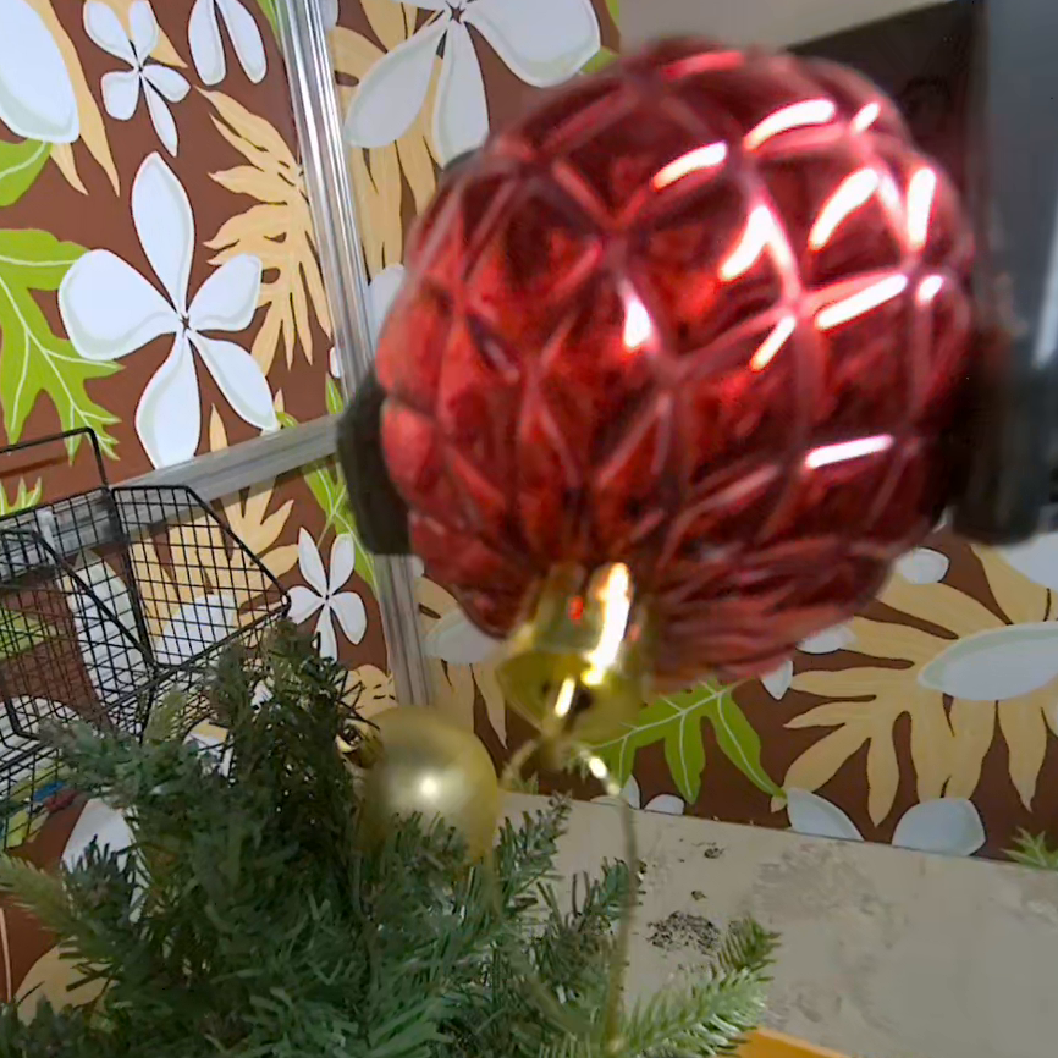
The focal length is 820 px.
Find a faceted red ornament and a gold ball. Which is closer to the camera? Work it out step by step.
Faceted red ornament: pixel (676, 342), depth ≈ 5.8 cm
Gold ball: pixel (431, 776), depth ≈ 25.3 cm
Compare the depths: 5.8 < 25.3
Closer: faceted red ornament
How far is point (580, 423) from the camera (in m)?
0.061
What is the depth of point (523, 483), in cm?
6.5
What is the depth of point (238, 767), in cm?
22.8
